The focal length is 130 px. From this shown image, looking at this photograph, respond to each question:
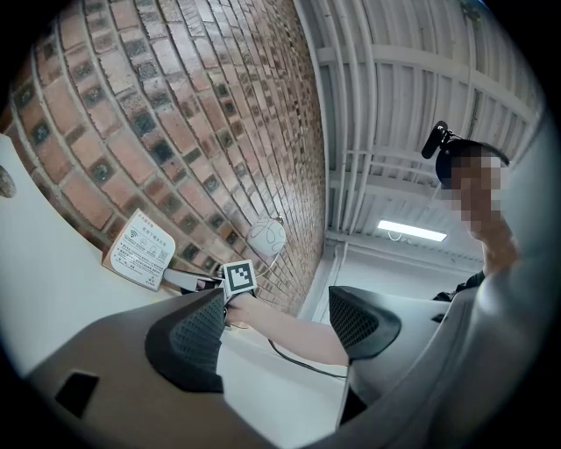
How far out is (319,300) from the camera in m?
2.420

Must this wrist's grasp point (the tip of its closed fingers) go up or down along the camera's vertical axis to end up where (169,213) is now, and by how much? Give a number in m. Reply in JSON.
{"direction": "up", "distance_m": 0.073}

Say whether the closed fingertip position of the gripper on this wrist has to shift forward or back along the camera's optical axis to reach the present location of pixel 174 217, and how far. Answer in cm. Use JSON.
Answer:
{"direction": "forward", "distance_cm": 16.9}

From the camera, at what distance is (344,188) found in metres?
1.909

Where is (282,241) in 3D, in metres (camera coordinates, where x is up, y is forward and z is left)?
(-0.068, 0.447, -0.018)

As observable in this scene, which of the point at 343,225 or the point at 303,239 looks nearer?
the point at 303,239

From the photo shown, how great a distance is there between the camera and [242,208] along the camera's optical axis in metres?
0.481

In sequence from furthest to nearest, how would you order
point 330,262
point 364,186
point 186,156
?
point 330,262 → point 364,186 → point 186,156

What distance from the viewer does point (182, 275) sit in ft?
0.728

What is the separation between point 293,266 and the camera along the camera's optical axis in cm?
120.8

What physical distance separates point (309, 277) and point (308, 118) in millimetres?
2381

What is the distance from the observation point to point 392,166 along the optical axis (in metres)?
1.313

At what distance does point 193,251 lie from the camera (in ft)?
1.109

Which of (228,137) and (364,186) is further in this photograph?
(364,186)

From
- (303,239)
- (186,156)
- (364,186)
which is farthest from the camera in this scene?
(364,186)

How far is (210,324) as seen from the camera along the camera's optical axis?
0.063 m

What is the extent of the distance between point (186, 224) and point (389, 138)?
229.6 cm

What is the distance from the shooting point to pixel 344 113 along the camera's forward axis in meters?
1.051

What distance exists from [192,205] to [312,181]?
3.516 feet

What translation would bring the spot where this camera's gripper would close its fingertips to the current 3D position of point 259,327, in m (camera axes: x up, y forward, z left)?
(-0.166, 0.120, 0.044)

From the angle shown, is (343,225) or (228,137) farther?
(343,225)

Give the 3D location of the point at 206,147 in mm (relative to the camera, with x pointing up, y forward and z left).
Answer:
(200, 305, 192)

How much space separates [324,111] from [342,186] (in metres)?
1.022

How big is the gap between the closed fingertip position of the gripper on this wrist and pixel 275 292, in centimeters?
100.3

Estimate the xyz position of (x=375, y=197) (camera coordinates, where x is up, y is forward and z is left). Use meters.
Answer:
(0.442, 2.093, -1.803)

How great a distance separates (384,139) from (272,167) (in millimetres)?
1868

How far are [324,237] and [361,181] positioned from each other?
1507 mm
